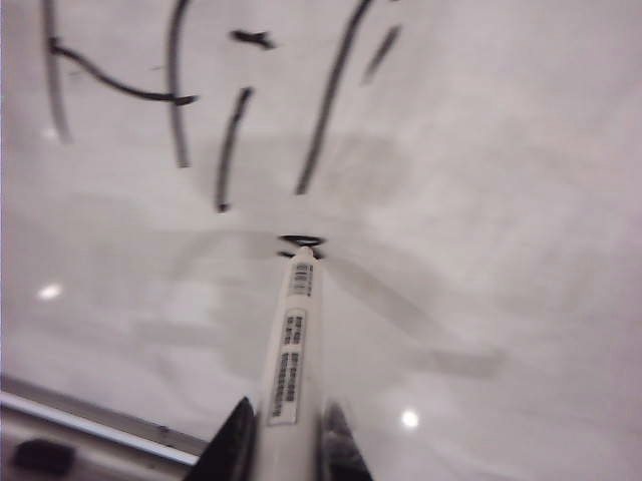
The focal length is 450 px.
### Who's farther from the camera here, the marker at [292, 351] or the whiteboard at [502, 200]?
The whiteboard is further.

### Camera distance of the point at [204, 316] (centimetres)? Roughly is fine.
Maybe 23 centimetres.

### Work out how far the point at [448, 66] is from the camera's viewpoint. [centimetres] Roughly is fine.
It's about 15 centimetres away.

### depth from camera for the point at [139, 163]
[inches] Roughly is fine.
Estimated at 7 inches.

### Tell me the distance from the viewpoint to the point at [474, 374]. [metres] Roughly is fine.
I'd estimate 0.23 metres.

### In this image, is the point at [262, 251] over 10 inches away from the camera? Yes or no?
No

